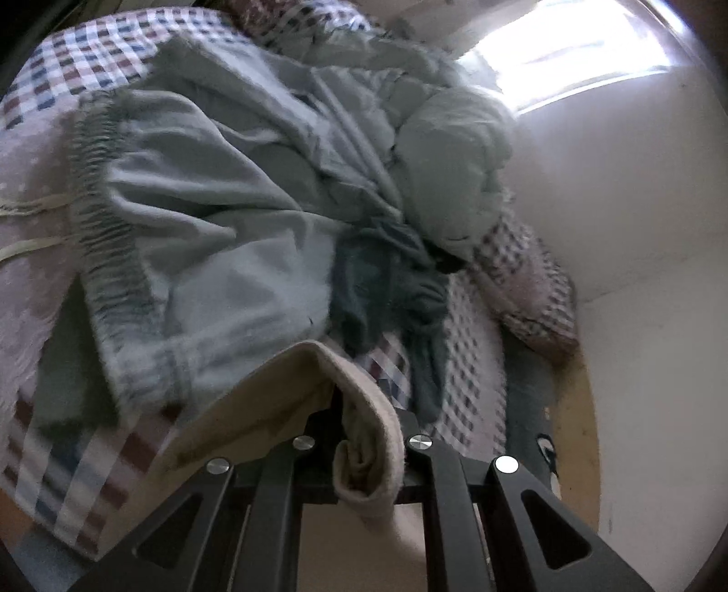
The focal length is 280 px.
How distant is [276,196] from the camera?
24.5 centimetres

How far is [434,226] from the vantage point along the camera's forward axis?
478 millimetres

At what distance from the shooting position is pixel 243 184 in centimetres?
20.5

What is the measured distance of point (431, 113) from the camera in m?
0.454

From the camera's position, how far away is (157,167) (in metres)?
0.134

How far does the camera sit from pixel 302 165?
292mm

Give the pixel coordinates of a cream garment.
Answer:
[291,401]

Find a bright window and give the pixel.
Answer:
(569, 55)

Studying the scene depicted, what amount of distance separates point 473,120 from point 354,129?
24.6cm

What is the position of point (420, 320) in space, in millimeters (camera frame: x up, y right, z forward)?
(-9, 103, 462)

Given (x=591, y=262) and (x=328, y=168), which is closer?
(x=328, y=168)

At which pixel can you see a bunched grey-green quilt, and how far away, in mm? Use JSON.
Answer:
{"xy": [446, 150], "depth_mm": 420}

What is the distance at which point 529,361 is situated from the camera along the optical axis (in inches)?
41.94

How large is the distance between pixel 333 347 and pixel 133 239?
25.2cm

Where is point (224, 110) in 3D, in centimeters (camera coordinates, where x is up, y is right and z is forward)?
(19.1, -12.5, 18.6)

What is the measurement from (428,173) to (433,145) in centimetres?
6.2

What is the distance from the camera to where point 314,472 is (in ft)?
0.240

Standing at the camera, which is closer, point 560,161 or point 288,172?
point 288,172

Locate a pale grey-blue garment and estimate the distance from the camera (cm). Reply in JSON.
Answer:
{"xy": [219, 237], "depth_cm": 20.3}

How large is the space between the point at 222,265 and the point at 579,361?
1.566 metres

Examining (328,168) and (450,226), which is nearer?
(328,168)
